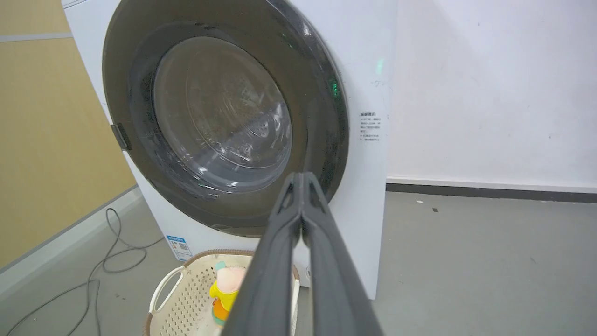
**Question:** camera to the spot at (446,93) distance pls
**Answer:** 73.0 centimeters, roughly.

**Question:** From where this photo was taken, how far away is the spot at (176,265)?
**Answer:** It's about 74.8 centimeters away.

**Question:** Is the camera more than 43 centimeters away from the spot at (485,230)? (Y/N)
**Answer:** Y

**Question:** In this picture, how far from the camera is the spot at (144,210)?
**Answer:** Roughly 106.0 centimeters.

